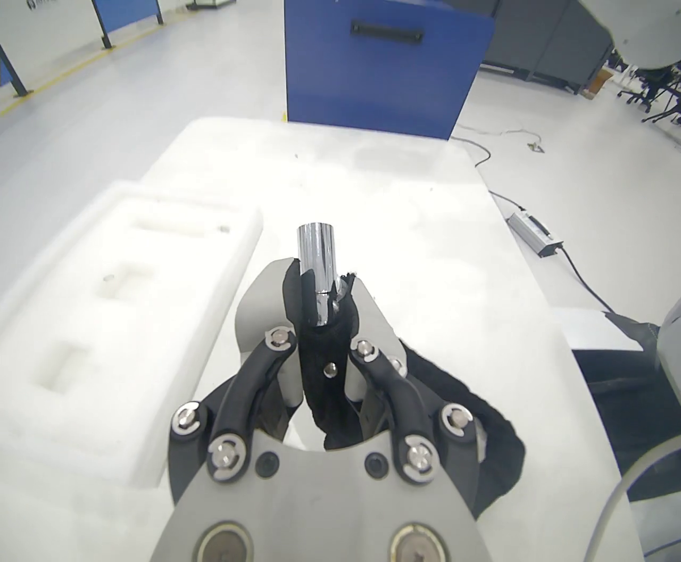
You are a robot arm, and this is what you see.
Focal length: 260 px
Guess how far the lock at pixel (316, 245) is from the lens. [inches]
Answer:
4.7 in
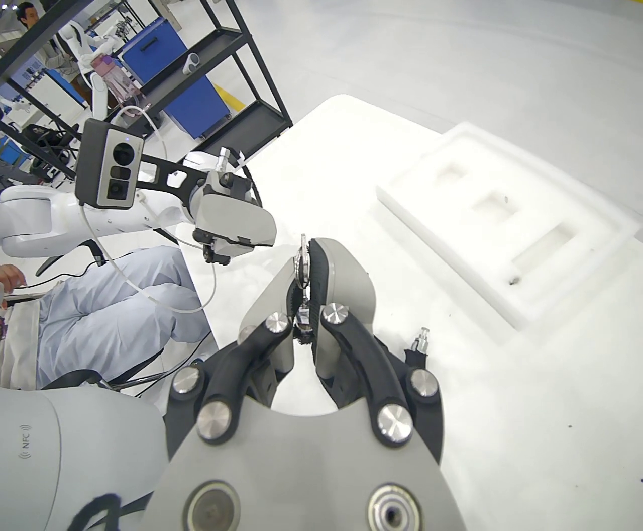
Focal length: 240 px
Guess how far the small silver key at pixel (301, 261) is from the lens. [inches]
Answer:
4.5 in
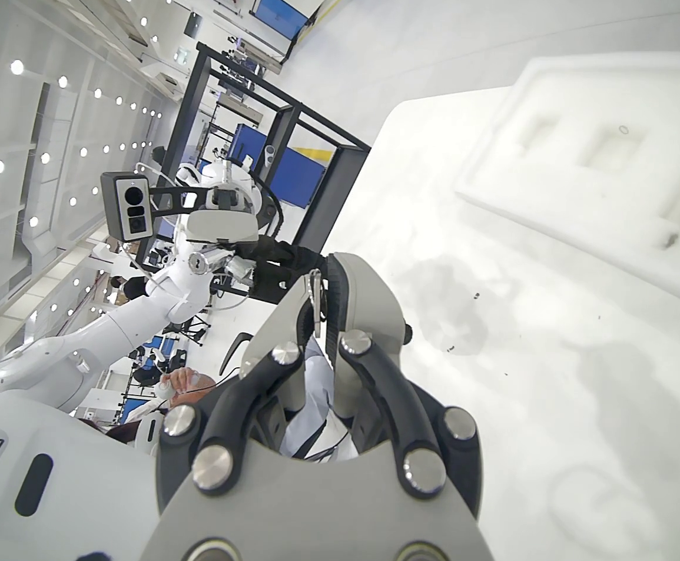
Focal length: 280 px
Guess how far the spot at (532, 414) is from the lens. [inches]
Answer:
12.1 in
